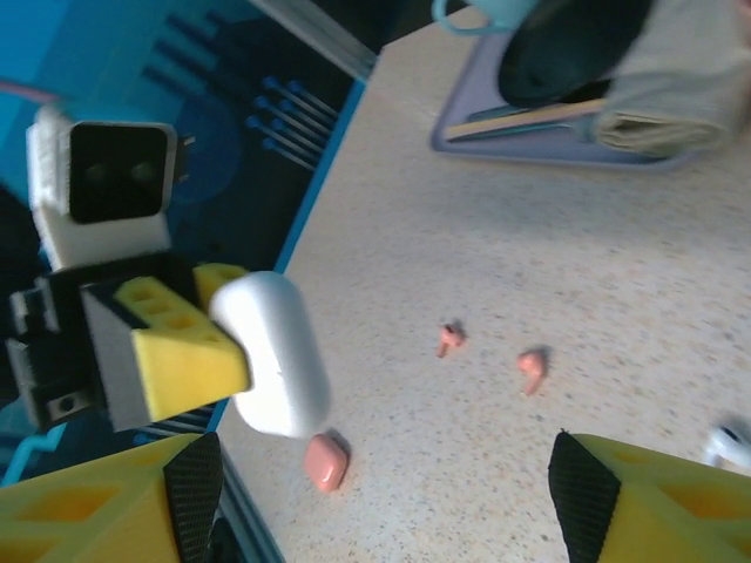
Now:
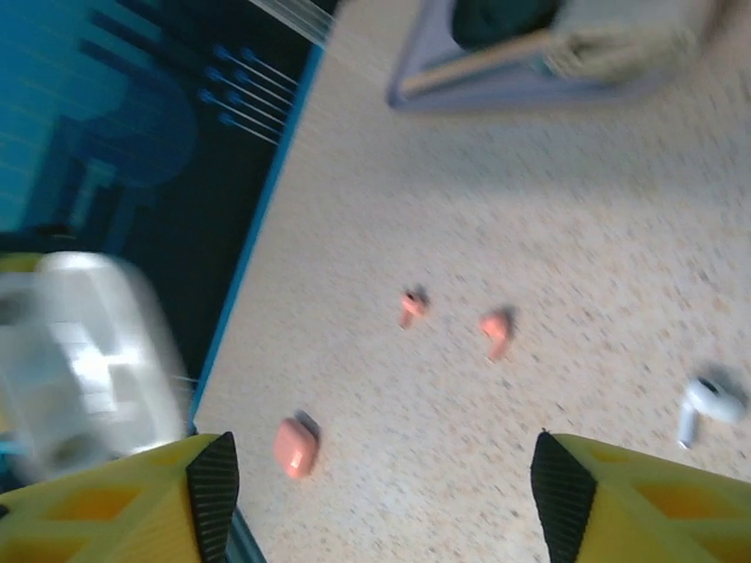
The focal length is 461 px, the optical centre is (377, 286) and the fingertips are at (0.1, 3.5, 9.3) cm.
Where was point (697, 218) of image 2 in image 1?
[723, 285]
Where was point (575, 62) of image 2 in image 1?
[616, 134]
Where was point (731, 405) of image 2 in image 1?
[750, 452]
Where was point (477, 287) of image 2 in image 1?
[514, 327]
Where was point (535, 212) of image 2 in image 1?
[572, 263]
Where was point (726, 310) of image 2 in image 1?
[748, 368]
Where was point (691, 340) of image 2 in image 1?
[715, 392]
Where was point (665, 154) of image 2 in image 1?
[696, 223]
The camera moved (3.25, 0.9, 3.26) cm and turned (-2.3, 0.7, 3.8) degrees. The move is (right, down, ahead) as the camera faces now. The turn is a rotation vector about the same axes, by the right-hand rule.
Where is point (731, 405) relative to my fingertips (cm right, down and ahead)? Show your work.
Same point in image 1: (750, 452)
Lens distortion: small
With the camera's turn undone = (750, 452) rotated by (2.3, -0.7, -3.8) degrees = (746, 406)
Disparity in x = 746 - 731 = 15 px
Pixels from centre = 746 - 377 = 369 px
Depth = (focal length · move right - pixels from centre · move ahead) / disparity = (461 · 3.25 - 369 · 3.26) / 15 = (1498.25 - 1202.94) / 15 = 295.31 / 15 = 19.7 cm
Right of the camera ≈ 15.4 cm
Down from the camera ≈ 5.1 cm
Offset = (right, down, depth) - fingertips = (15.4, 5.1, 19.7) - (0.1, 3.5, 9.3) = (15.3, 1.6, 10.4) cm
Between the fingers? no
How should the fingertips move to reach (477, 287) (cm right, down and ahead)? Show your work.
Same point in image 1: (514, 327)
Lens distortion: small
With the camera's turn undone = (514, 327) rotated by (2.3, -0.7, -3.8) degrees = (509, 299)
Disparity in x = 509 - 477 = 32 px
Pixels from centre = 509 - 377 = 132 px
Depth = (focal length · move right - pixels from centre · move ahead) / disparity = (461 · 3.25 - 132 · 3.26) / 32 = (1498.25 - 430.32) / 32 = 1067.93 / 32 = 33.4 cm
Right of the camera = (x - centre x) · depth / focal length = (477 - 377) · 33.4 / 461 = 7.2 cm
Down from the camera = (y - centre y) · depth / focal length = (287 - 286) · 33.4 / 461 = 0.1 cm
Offset = (right, down, depth) - fingertips = (7.2, 0.1, 33.4) - (0.1, 3.5, 9.3) = (7.1, -3.4, 24.1) cm
Between the fingers? no
